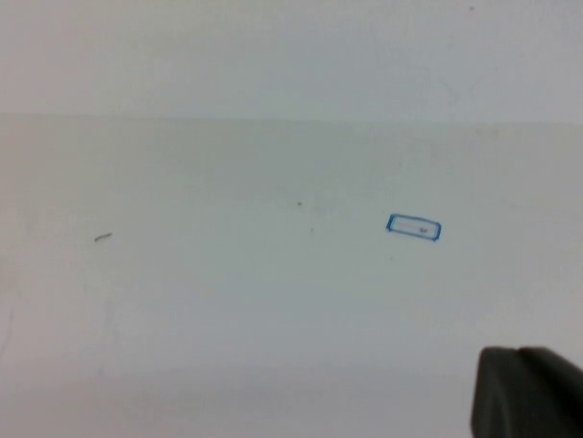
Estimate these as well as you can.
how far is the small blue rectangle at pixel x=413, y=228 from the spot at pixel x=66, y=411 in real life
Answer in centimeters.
23.7 cm.

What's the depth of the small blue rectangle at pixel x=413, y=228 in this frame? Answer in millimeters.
391 mm.

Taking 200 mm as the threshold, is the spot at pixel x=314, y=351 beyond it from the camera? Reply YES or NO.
YES.

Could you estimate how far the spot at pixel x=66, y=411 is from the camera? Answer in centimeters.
27.1 cm.

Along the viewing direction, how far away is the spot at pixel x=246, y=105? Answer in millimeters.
507 mm.

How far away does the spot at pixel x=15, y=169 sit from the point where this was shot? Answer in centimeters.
44.1 cm.

